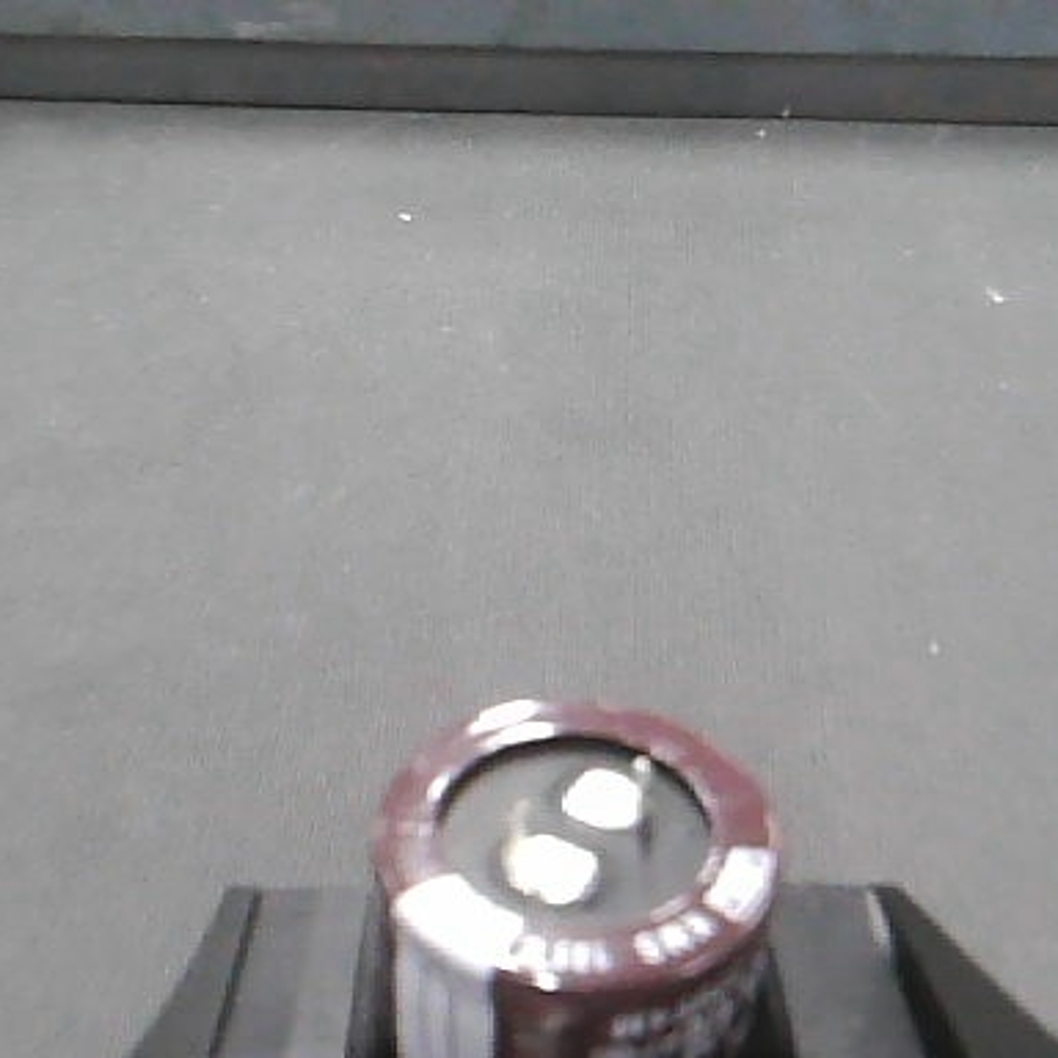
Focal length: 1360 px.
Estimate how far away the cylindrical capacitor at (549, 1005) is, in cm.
9.2
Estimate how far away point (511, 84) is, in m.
0.836
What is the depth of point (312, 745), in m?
0.496
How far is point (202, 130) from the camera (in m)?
0.833
